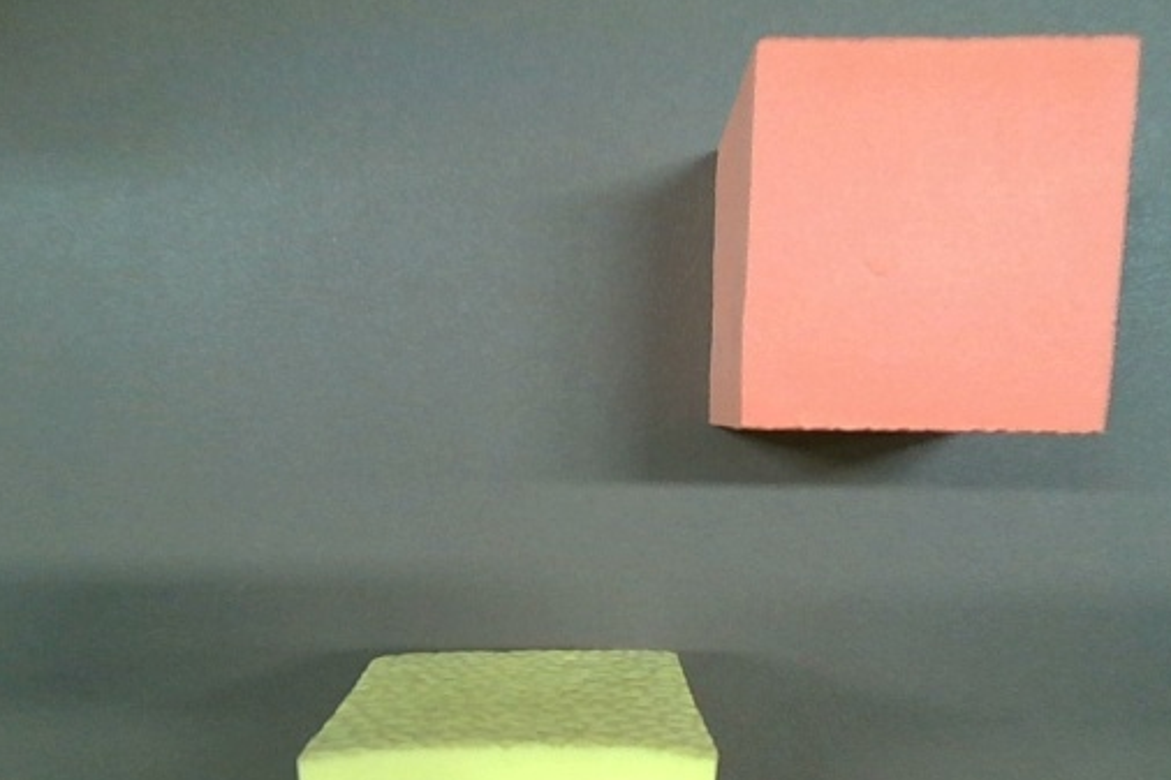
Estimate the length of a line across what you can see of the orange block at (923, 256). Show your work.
Real size ≈ 6.2 cm
Edge pixels: (922, 430), (926, 41)
Size in the image = √((926 - 922)² + (430 - 41)²) = 389 px
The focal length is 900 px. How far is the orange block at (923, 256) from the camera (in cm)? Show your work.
Depth = focal length · real size / size in the image = 900 · 6.2 / 389 = 14.3 cm
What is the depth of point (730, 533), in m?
0.210
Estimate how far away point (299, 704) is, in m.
0.219
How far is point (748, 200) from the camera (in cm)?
14.9
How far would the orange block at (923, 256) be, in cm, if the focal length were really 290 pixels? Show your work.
Depth = focal length · real size / size in the image = 290 · 6.2 / 389 = 4.6 cm
